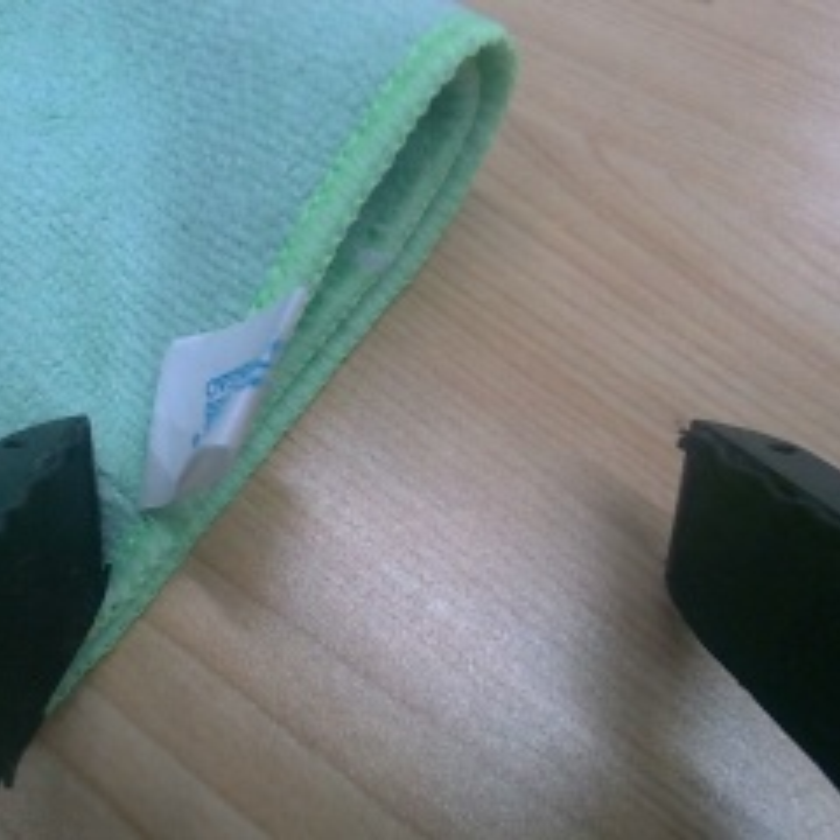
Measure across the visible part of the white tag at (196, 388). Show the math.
Actual span ~ 1.2 cm
Edge pixels: (161, 373), (254, 414)
Span in the image = sqrt((254 - 161)**2 + (414 - 373)**2) = 102 px
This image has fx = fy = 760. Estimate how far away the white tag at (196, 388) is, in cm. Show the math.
Distance from the camera = focal length * actual span / span in the image = 760 * 1.2 / 102 = 8.9 cm
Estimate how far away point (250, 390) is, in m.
0.086
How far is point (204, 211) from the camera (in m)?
0.092
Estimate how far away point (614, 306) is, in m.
0.123
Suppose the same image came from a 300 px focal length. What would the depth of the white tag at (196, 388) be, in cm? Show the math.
Distance from the camera = focal length * actual span / span in the image = 300 * 1.2 / 102 = 3.5 cm
